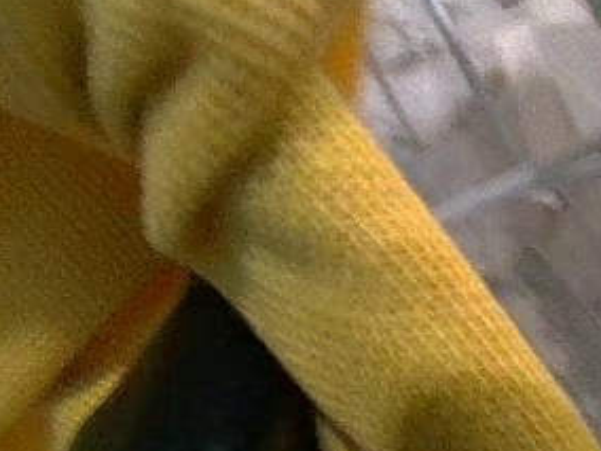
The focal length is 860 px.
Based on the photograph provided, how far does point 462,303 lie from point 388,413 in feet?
0.034

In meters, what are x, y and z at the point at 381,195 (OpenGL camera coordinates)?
(0.006, 0.002, -0.066)

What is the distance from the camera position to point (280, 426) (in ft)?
0.221

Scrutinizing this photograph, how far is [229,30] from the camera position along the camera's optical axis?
5.9 centimetres

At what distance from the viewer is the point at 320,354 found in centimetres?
6.8

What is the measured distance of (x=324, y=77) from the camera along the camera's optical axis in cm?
6.5

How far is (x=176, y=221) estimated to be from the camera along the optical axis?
68 mm

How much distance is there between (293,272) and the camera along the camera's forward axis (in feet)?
0.216

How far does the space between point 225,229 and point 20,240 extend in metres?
0.032

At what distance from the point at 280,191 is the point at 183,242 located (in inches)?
0.40

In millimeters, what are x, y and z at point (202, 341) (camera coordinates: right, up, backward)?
(-8, -9, -70)

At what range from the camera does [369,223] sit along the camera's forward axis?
2.54 inches

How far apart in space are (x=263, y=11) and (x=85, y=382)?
0.052m

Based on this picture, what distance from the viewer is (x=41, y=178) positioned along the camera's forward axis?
0.087 metres

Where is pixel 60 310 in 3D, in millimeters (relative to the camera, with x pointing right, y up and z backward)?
(-24, -9, -92)

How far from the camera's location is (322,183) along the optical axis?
0.209ft
